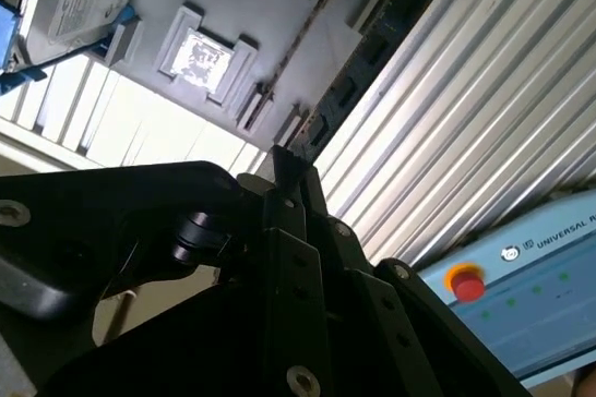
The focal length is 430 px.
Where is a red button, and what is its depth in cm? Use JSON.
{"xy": [466, 284], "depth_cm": 39.9}
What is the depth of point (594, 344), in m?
0.467
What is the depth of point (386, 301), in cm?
9.2
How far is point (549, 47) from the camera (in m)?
0.343
